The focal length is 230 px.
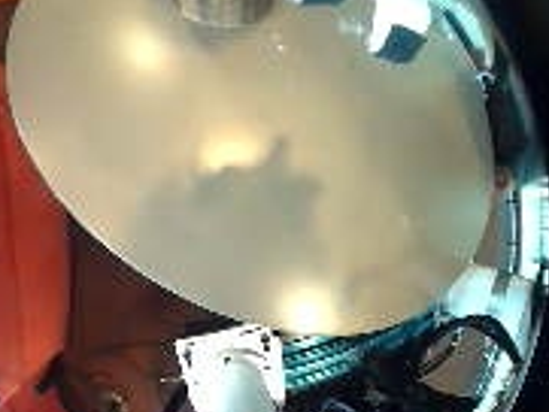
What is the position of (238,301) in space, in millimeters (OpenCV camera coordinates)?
(-29, 91, 213)

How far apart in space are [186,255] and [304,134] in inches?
6.45

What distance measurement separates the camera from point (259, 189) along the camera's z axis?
0.725ft

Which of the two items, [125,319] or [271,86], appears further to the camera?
[125,319]

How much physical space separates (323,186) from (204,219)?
11.9 cm

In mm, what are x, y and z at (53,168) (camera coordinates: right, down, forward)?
(-218, -50, 157)

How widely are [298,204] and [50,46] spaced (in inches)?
13.76

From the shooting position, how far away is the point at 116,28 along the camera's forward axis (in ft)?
0.61

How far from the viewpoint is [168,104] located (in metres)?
0.20

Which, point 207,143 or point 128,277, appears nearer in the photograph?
point 207,143

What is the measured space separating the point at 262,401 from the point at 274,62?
35.3 cm

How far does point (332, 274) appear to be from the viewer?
0.795 ft

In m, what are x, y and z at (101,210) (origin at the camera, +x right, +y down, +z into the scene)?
(-0.160, 0.001, 0.174)

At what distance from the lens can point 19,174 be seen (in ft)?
1.34

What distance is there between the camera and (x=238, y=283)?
213 mm

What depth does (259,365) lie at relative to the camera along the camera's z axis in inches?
10.90

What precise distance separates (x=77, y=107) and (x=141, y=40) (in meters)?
0.10

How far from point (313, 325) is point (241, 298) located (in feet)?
0.28

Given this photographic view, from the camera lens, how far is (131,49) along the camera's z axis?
0.19 meters

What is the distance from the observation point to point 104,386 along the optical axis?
691 millimetres

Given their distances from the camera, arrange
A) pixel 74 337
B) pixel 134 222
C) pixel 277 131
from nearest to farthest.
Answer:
pixel 134 222 < pixel 277 131 < pixel 74 337

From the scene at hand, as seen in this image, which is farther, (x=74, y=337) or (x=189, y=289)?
(x=74, y=337)

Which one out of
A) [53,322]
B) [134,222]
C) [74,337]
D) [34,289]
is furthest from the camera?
[74,337]
